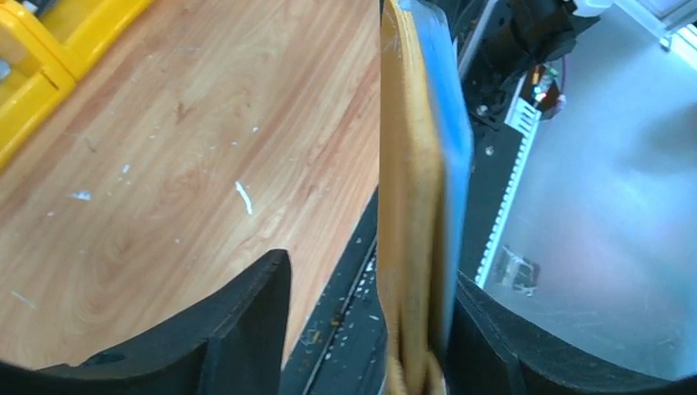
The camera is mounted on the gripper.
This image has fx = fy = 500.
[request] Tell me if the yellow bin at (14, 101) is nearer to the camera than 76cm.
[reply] Yep.
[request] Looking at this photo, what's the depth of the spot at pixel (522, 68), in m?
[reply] Close to 0.600m.
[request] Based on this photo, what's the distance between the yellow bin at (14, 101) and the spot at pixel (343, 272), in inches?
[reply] About 12.2in.
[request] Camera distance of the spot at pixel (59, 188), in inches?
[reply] 16.6in or so.
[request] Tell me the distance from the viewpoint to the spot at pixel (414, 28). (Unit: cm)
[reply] Roughly 12.0cm.
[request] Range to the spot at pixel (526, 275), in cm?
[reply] Close to 56.6cm.
